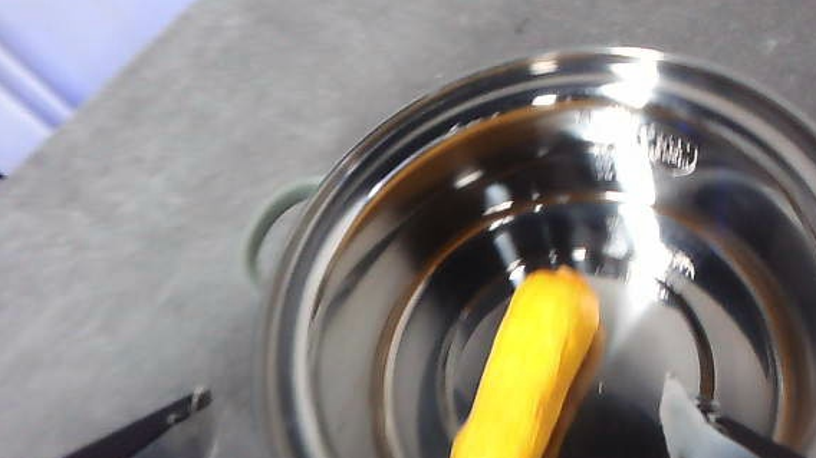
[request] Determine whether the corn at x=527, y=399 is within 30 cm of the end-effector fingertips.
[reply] yes
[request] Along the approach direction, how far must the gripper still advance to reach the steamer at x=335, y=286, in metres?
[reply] 0.162 m
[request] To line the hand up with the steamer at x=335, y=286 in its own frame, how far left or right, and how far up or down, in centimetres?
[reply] left: 5.0 cm, down: 3.7 cm
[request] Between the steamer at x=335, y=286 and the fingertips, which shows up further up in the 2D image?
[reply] the steamer at x=335, y=286
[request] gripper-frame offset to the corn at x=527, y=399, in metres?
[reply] right: 0.036 m, down: 0.076 m, forward: 0.126 m
